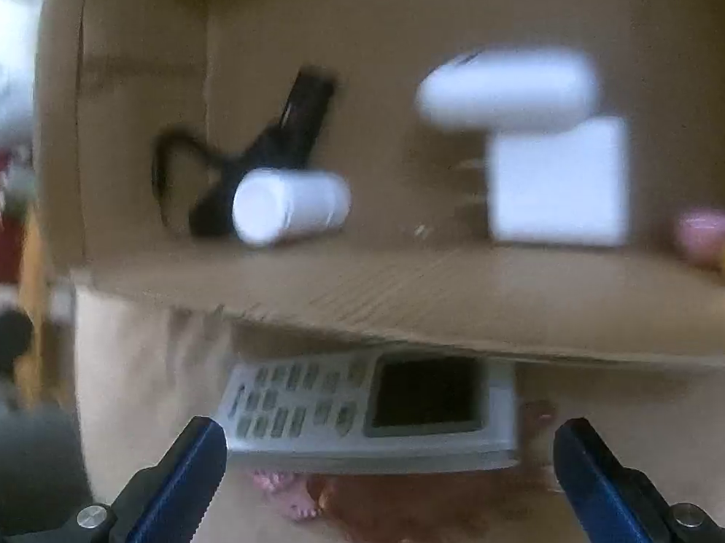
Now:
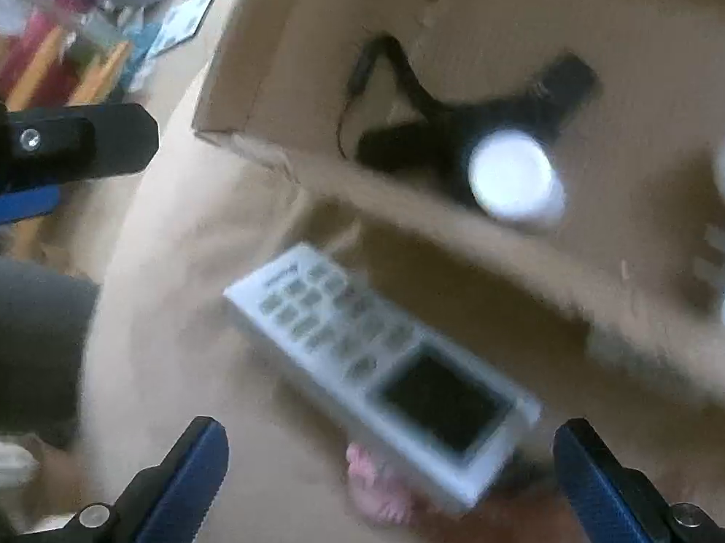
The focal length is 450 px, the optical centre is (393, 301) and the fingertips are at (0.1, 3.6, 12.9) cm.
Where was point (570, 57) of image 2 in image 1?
[302, 70]
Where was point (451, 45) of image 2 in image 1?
[233, 102]
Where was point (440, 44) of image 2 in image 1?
[224, 105]
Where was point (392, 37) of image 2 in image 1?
[178, 130]
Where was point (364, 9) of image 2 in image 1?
[144, 119]
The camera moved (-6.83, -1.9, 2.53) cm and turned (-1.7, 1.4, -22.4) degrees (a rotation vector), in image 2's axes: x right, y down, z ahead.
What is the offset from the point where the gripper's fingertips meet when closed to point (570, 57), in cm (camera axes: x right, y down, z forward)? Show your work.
In image 1: (302, 70)
Lens distortion: too large to triangulate
Estimated depth ~ 15.0 cm
Right of the camera ~ 7.0 cm
Down from the camera ~ -9.7 cm
From the fingertips = (right, down, depth) - fingertips = (7.0, -9.7, 15.0) - (0.1, 3.6, 12.9) = (6.9, -13.3, 2.1) cm
Would the fingertips close on that exact spot? no
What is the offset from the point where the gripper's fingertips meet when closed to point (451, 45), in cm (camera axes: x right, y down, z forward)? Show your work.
In image 1: (233, 102)
Lens distortion: too large to triangulate
Estimated depth ~ 17.9 cm
Right of the camera ~ 2.6 cm
Down from the camera ~ -11.6 cm
From the fingertips = (right, down, depth) - fingertips = (2.6, -11.6, 17.9) - (0.1, 3.6, 12.9) = (2.5, -15.2, 5.0) cm
Would the fingertips close on that exact spot? no
